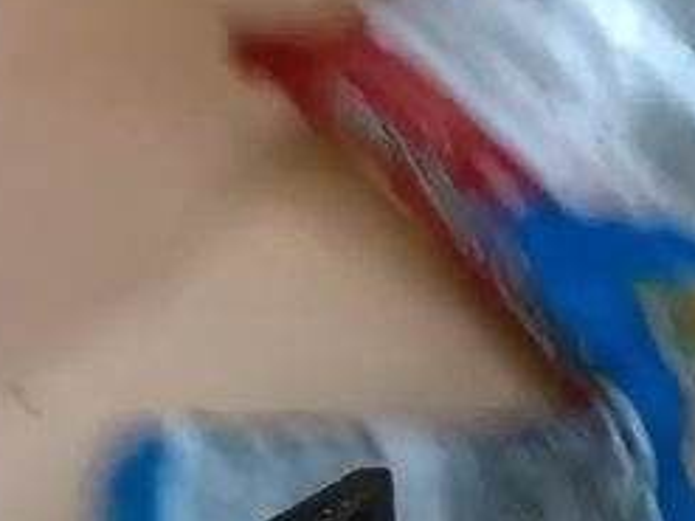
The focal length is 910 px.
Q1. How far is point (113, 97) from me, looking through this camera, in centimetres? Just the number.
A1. 17.7

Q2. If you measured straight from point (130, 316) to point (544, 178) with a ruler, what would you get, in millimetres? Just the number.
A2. 73

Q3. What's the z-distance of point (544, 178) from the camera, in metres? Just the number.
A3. 0.156

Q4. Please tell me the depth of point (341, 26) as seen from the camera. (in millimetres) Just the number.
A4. 165

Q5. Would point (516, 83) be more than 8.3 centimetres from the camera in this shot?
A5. yes

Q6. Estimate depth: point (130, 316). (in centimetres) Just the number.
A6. 16.1

